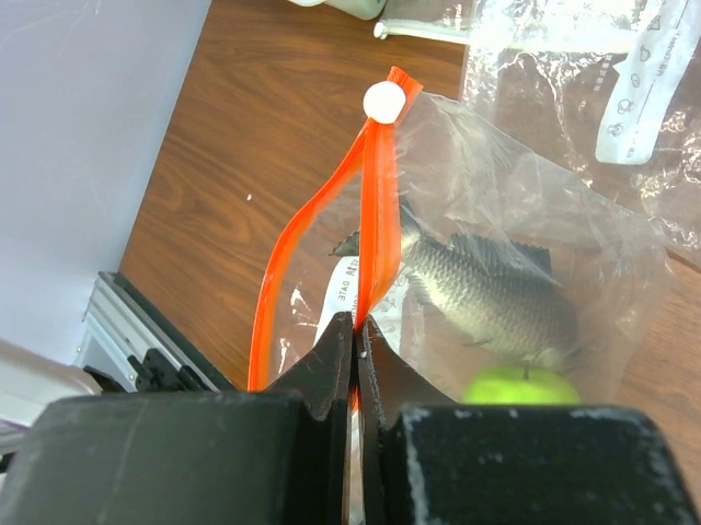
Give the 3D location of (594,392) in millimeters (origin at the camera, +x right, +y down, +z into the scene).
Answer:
(169, 88, 307)

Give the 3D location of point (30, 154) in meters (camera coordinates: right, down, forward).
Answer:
(-0.432, -0.151, 0.558)

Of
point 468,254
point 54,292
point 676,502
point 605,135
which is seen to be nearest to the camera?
point 676,502

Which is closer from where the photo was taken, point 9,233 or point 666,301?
point 666,301

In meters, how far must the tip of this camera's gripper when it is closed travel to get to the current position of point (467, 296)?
0.133

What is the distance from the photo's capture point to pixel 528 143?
12.92 inches

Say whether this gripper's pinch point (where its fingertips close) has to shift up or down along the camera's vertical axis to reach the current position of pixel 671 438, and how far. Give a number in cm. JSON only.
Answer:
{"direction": "down", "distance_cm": 10.1}

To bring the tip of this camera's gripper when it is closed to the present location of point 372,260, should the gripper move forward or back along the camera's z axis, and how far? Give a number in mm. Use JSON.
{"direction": "back", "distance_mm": 25}

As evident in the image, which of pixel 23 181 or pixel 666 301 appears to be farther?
pixel 23 181

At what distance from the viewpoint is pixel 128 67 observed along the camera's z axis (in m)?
0.592

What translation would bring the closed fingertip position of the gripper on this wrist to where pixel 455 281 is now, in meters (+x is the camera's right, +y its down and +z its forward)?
(0.059, -0.011, 0.111)

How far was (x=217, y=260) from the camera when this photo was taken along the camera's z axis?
565 millimetres

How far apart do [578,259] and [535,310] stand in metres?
0.067

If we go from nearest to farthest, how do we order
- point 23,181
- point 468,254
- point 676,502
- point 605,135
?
point 676,502 < point 468,254 < point 605,135 < point 23,181

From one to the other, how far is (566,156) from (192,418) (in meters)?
0.343

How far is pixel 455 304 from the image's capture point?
0.873 feet

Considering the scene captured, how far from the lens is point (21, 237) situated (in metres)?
0.599

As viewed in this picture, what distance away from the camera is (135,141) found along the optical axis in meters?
0.647

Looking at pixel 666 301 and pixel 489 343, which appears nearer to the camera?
pixel 489 343

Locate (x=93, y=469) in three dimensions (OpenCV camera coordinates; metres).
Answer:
(-0.019, 0.014, 0.030)

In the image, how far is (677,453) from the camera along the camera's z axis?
0.971 ft

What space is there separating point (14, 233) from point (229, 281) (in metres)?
0.321

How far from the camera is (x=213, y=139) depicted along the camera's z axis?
586mm

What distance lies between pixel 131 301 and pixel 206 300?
0.172m

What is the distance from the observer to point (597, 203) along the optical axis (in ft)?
1.033

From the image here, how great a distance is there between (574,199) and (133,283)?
628 mm

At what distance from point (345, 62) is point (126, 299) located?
48.4 cm
